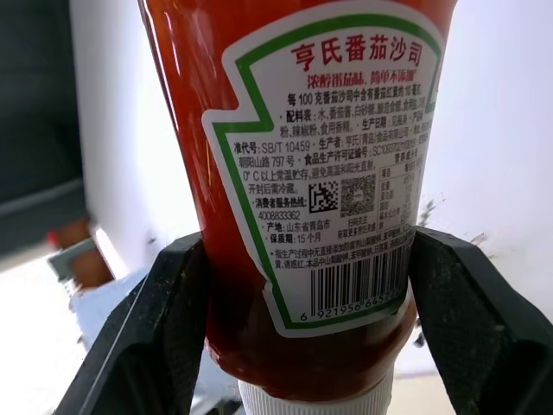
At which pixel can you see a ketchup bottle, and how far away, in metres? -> (294,156), 0.060 m
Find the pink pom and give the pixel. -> not in the image
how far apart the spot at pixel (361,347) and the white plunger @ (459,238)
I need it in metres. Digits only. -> no white plunger in this image
